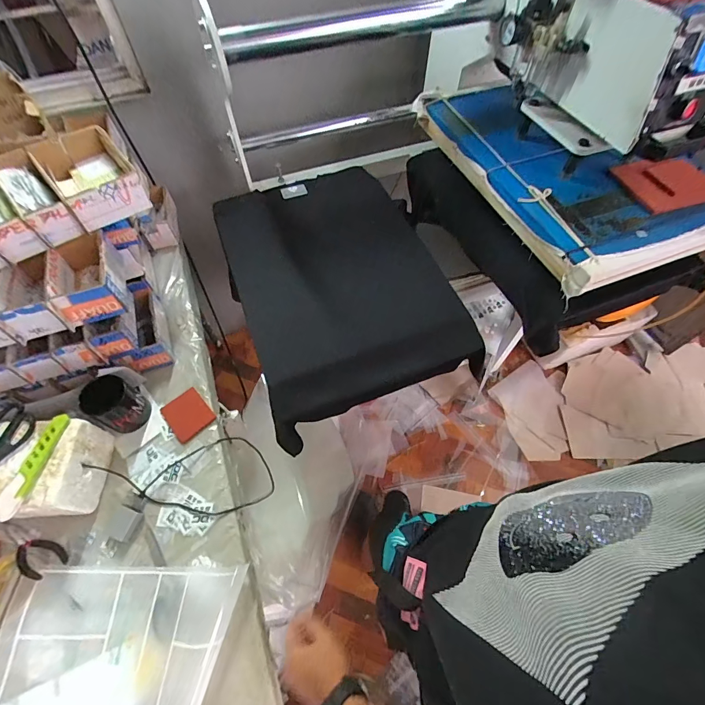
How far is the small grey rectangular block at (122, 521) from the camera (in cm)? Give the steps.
Endpoints: (132, 508), (113, 540)
Actual size ~ 6.4 cm
Apparent size = sqrt((132 - 113)**2 + (540 - 508)**2) = 37 px
Focal length ~ 360 px
Distance = focal length * actual size / apparent size = 360 * 6.4 / 37 = 62.3 cm
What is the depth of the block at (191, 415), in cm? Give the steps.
Endpoints: (170, 429), (205, 401)
Actual size ~ 9.1 cm
Apparent size = sqrt((205 - 170)**2 + (429 - 401)**2) = 45 px
Distance = focal length * actual size / apparent size = 360 * 9.1 / 45 = 72.8 cm
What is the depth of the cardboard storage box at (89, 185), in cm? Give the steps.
Endpoints: (58, 134), (126, 219)
Actual size ~ 20.4 cm
Apparent size = sqrt((126 - 58)**2 + (219 - 134)**2) = 109 px
Distance = focal length * actual size / apparent size = 360 * 20.4 / 109 = 67.4 cm
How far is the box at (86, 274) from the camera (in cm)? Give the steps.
Endpoints: (72, 240), (97, 321)
Actual size ~ 15.4 cm
Apparent size = sqrt((97 - 72)**2 + (321 - 240)**2) = 85 px
Distance = focal length * actual size / apparent size = 360 * 15.4 / 85 = 65.2 cm
